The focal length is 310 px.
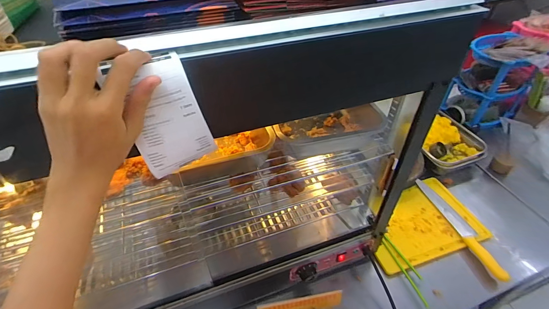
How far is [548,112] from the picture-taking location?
1068 mm

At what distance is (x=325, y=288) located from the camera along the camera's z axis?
0.827 meters

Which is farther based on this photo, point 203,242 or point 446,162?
point 446,162

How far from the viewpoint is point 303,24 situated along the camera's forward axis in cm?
36.1

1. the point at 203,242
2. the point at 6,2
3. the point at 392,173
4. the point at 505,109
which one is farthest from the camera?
the point at 505,109

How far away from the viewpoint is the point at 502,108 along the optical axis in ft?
3.834

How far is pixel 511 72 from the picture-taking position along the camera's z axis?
1152 millimetres

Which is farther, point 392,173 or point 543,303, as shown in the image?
point 543,303

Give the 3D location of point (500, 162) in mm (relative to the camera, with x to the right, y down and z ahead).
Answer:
(727, 25, 985)

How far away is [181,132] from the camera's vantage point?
328 mm

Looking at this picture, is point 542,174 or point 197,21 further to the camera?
point 542,174

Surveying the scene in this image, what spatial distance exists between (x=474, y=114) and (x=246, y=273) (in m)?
1.072

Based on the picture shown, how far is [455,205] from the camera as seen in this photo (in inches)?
36.41

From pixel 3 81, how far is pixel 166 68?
5.78 inches

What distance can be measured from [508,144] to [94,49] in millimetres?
1186

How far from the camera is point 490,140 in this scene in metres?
1.112

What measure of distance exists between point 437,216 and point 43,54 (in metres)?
0.955

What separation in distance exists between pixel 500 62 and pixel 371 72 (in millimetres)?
764

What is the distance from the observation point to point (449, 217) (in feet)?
2.876

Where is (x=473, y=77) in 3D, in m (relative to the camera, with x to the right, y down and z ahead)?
(0.775, -0.300, 1.192)

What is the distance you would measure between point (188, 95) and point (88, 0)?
0.408ft

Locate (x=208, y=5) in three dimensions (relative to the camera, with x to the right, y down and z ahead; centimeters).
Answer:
(-7.0, -15.9, 32.7)

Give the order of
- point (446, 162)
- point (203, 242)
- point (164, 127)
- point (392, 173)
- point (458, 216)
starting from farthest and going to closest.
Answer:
point (446, 162) → point (458, 216) → point (203, 242) → point (392, 173) → point (164, 127)
